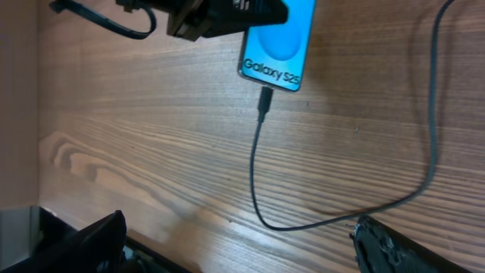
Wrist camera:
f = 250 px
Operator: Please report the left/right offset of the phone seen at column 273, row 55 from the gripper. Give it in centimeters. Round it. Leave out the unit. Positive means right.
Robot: +3
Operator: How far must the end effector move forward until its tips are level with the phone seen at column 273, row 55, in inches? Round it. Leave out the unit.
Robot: 7
